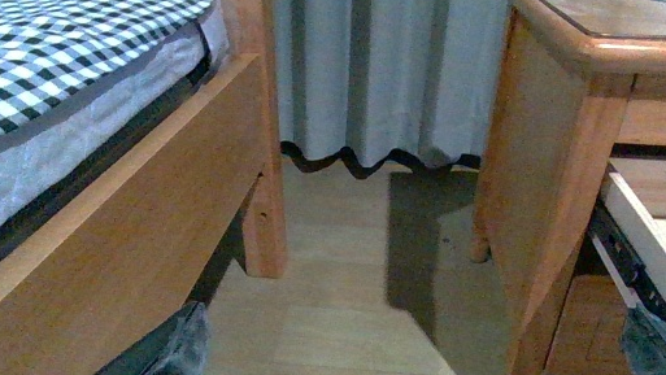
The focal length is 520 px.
[request] Along the gripper's forward direction, how far do the fingertips have left to the nightstand near (562, 157)? Answer in m.
[reply] Estimated 0.360 m.
[request] How far to the side of the end effector does the checked mattress near (43, 42) lie? Answer in m.
[reply] It comes to 0.227 m left.
[request] would 0.2 m of forward travel leave the gripper short of the checked mattress near (43, 42)
[reply] Yes.
